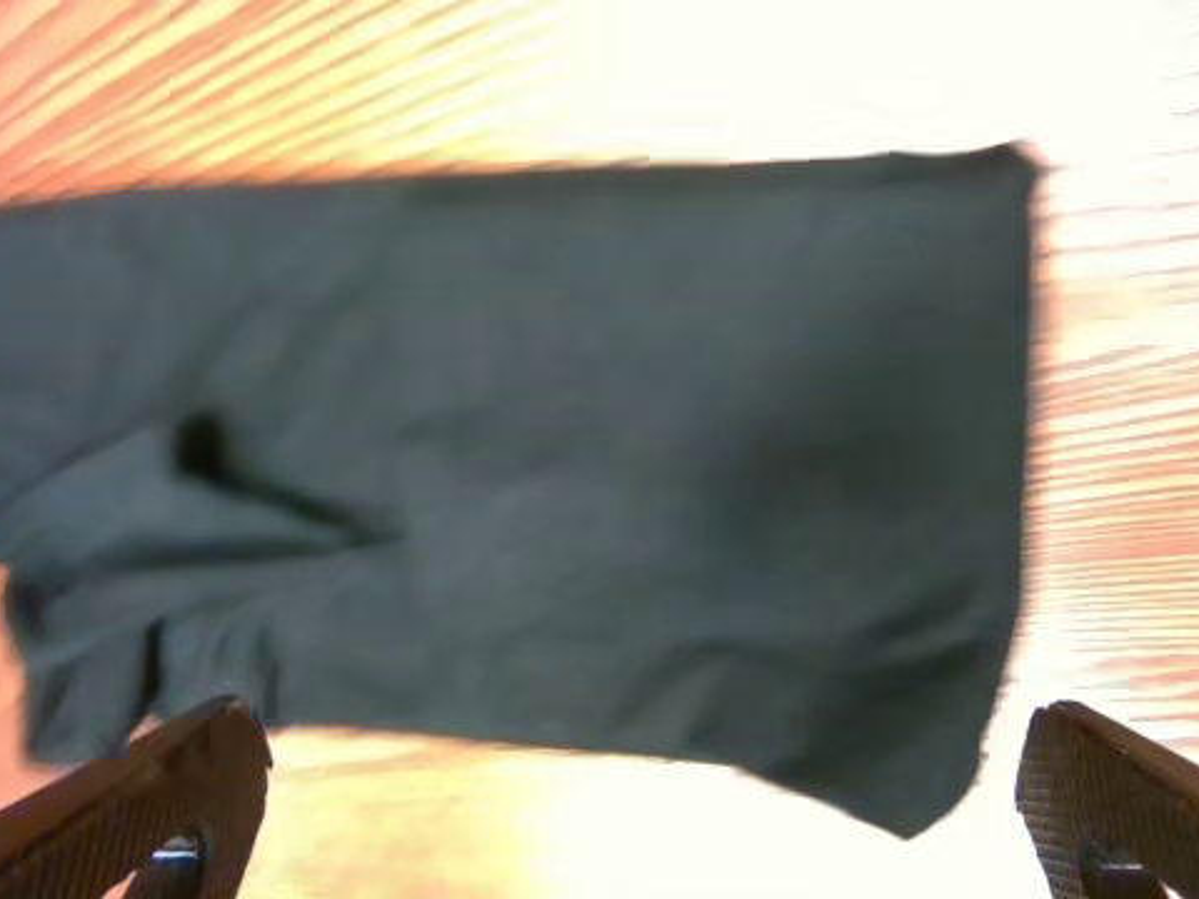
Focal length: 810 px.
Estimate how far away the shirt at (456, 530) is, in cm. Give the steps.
Actual span ≈ 20.7 cm
Opposite edges: (439, 178), (466, 737)
Span in the image = √((466 - 439)² + (737 - 178)²) = 560 px
Depth = focal length × actual span / span in the image = 810 × 20.7 / 560 = 29.9 cm
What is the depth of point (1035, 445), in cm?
22.8
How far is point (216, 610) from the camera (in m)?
0.33
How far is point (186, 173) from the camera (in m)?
0.30
